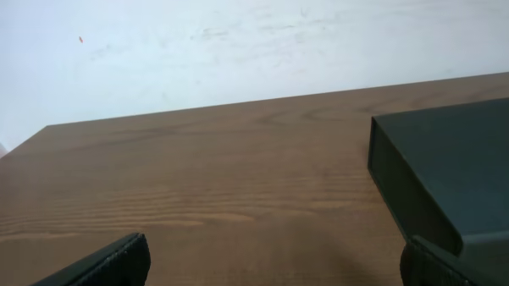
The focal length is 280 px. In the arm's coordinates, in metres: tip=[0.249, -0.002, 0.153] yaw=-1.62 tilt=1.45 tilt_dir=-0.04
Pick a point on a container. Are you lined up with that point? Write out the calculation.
Container: pixel (474, 168)
Spot straight below the gripper: below the picture
Offset right in the picture: about 0.167 m
Offset up in the picture: about 0.127 m
Picture right, in the arm's axes = (cos(yaw), sin(yaw)) = (cos(-1.62), sin(-1.62)) = (-0.049, -0.999)
Picture up, in the arm's axes = (-sin(yaw), cos(yaw)) = (0.999, -0.049)
Move = offset right * picture right + offset up * picture up = 0.167 * (-0.049, -0.999) + 0.127 * (0.999, -0.049) = (0.119, -0.173) m
New position = tip + move = (0.249, -0.002) + (0.119, -0.173) = (0.368, -0.175) m
Distance to move = sqrt(0.119^2 + (-0.173)^2) = 0.210 m
Lined up (within 0.02 m)? 0.210 >= 0.02, so no
